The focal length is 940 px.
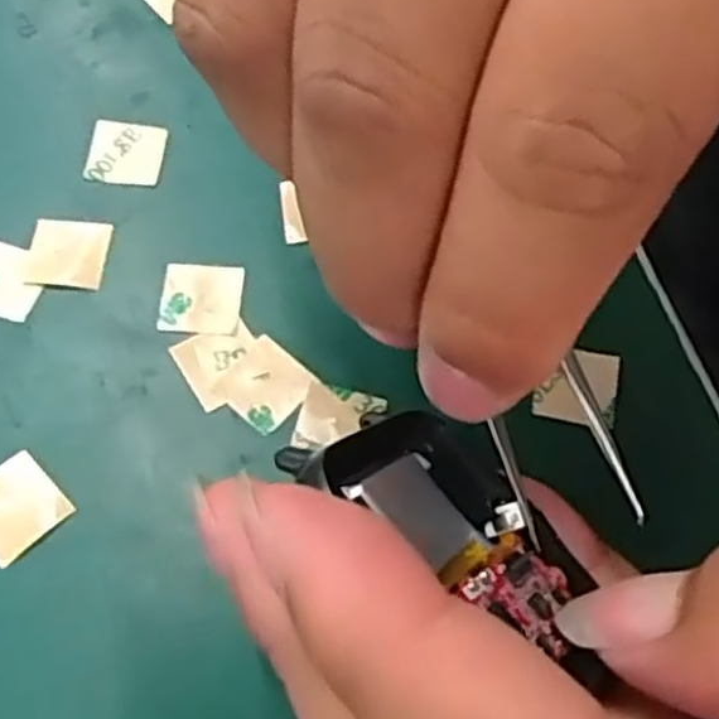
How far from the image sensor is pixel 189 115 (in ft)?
0.663

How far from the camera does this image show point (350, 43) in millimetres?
96

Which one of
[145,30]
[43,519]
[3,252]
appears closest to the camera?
[43,519]

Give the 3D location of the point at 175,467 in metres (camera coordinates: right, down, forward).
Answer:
(-0.033, 0.019, 0.170)

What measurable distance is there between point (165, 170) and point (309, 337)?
1.96 inches

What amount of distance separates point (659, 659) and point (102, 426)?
105 millimetres

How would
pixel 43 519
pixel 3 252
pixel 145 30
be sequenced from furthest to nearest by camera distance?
pixel 145 30 → pixel 3 252 → pixel 43 519

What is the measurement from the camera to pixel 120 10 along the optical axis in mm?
215

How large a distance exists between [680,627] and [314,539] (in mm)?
46

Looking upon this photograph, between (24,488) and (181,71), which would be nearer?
(24,488)

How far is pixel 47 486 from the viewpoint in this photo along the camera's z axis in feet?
0.546

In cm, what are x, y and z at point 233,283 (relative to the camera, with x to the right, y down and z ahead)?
(-2.5, -1.5, 18.5)

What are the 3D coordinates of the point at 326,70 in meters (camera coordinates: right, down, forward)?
(-0.004, -0.031, 0.098)

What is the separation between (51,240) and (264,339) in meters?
0.049

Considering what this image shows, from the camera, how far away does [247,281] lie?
0.608 feet

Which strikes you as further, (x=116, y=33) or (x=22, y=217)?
(x=116, y=33)

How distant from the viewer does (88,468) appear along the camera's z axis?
0.169m

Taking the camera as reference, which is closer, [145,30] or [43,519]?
[43,519]

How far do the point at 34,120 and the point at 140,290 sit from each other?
4.9cm

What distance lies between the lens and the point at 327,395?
0.577 feet

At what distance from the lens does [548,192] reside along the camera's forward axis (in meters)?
0.093

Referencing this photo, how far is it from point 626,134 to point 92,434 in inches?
4.58

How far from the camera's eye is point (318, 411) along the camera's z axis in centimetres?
17.5
